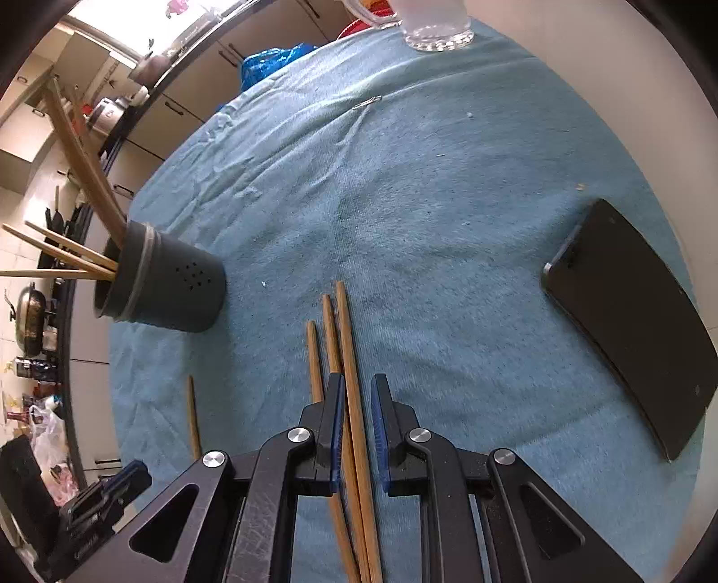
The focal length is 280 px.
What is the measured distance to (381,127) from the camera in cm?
18.5

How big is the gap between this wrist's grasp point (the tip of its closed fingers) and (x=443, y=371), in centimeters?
4.8

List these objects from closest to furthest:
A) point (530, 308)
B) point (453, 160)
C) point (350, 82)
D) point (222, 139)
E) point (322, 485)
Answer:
point (322, 485) → point (530, 308) → point (453, 160) → point (350, 82) → point (222, 139)

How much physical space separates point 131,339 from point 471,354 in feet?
1.36

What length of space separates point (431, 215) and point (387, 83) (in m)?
0.16

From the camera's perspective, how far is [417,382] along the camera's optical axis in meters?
0.14

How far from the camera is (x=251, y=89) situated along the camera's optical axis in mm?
293

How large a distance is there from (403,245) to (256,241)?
124mm

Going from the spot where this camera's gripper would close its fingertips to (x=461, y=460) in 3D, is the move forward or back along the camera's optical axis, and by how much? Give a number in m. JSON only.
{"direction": "back", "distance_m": 0.060}

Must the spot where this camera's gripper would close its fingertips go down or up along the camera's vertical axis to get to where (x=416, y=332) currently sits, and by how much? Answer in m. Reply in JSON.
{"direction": "up", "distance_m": 0.024}

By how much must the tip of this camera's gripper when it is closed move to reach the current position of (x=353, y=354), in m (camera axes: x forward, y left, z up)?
(0.033, 0.001, 0.010)

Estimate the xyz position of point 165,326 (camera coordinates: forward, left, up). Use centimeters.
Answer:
(19.2, 15.8, -1.4)

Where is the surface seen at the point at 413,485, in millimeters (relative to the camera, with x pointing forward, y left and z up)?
(65, -17, -50)

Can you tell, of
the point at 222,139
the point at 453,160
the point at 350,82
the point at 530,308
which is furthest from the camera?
the point at 222,139

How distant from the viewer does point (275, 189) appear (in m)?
0.22

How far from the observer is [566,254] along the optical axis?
0.376ft

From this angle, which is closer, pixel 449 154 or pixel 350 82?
pixel 449 154

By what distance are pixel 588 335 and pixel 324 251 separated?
173mm

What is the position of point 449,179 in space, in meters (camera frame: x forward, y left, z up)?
(0.156, -0.062, 0.084)

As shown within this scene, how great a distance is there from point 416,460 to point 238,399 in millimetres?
166

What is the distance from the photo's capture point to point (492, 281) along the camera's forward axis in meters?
0.14

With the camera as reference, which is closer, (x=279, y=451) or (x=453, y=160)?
(x=279, y=451)

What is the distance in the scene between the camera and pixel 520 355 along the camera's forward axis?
0.12 m

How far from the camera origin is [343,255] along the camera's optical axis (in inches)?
6.99

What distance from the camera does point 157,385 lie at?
9.79 inches

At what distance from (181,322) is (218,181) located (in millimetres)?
171

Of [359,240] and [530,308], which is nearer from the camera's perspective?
[530,308]
